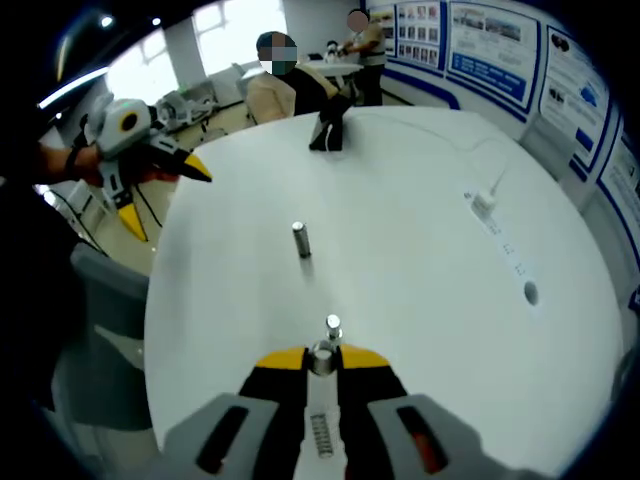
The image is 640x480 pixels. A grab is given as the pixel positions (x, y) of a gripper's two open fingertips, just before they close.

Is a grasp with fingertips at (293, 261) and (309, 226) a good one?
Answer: Yes

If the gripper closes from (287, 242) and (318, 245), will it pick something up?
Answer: Yes

